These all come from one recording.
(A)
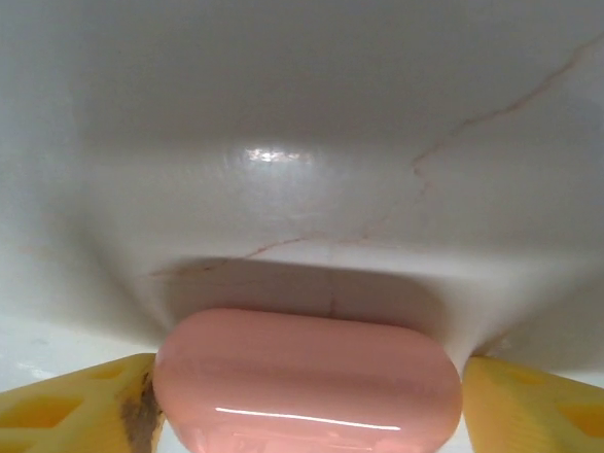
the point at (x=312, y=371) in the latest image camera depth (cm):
7.1
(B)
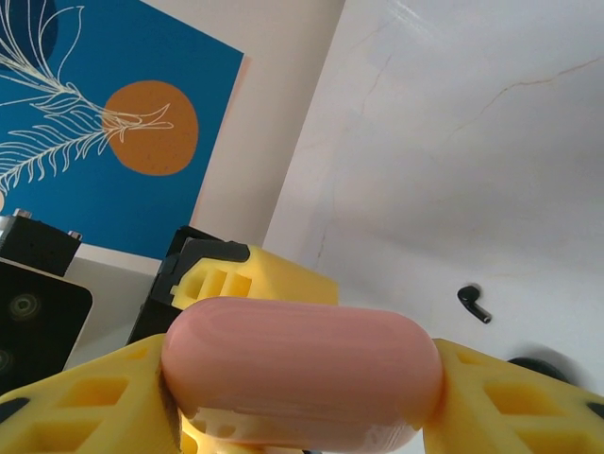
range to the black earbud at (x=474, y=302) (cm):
29.6
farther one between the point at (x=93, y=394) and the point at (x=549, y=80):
point at (x=549, y=80)
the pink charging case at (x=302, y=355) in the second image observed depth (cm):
7.0
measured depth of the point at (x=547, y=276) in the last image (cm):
25.6
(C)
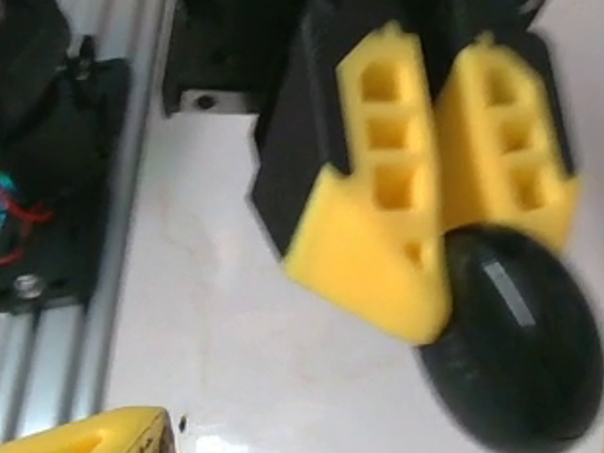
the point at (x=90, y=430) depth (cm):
8.7
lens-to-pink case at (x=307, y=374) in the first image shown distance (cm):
7.0
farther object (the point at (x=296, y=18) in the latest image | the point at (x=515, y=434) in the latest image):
point at (x=296, y=18) in the latest image
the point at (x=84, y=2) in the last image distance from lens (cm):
62.2
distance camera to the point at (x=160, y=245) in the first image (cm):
7.4
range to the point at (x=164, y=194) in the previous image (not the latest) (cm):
66.5
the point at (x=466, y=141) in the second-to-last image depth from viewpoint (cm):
34.8
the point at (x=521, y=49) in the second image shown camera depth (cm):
32.2
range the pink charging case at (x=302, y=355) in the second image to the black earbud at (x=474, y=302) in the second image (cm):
26.7
